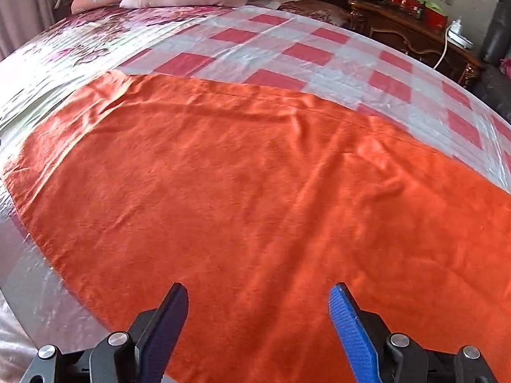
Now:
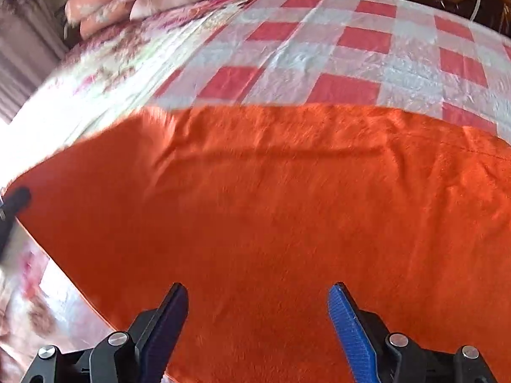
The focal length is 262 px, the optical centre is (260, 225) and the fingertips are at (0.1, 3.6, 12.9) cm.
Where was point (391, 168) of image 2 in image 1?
[293, 131]
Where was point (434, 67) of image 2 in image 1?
[361, 81]
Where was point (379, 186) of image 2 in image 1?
[280, 142]
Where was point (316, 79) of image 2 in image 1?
[254, 72]
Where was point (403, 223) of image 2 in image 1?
[295, 172]
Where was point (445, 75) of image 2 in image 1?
[370, 87]
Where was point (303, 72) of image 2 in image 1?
[245, 66]
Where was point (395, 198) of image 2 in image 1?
[292, 153]
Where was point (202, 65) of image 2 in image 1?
[166, 49]
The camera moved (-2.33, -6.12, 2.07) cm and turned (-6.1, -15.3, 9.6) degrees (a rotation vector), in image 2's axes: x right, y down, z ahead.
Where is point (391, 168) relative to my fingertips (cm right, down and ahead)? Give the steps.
In image 1: (293, 131)
Lens distortion: significant, but it mostly cancels in the depth
Without the rotation = (293, 131) rotated by (6.1, 15.3, -9.6) degrees = (350, 79)
Shift in y = 79 - 168 = -89 px
Pixels from centre = 79 - 225 = -146 px
Depth = (focal length * move down - pixels from centre * move ahead) / shift = (262 * (-6.12) - (-146) * 2.07) / (-89) = (-1603.44 - (-302.22)) / (-89) = -1301.22 / (-89) = 14.6 cm
Right of the camera ~ 8.2 cm
Down from the camera ~ -3.5 cm
Offset = (right, down, depth) - fingertips = (8.2, -3.5, 14.6) - (0.1, 3.6, 12.9) = (8.1, -7.1, 1.7) cm
Between the fingers? no
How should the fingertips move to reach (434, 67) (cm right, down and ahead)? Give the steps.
In image 1: (361, 81)
Lens distortion: too large to triangulate
Estimated depth ~ 18.1 cm
Right of the camera ~ 17.2 cm
Down from the camera ~ -15.5 cm
Offset = (right, down, depth) - fingertips = (17.2, -15.5, 18.1) - (0.1, 3.6, 12.9) = (17.1, -19.1, 5.2) cm
Between the fingers? no
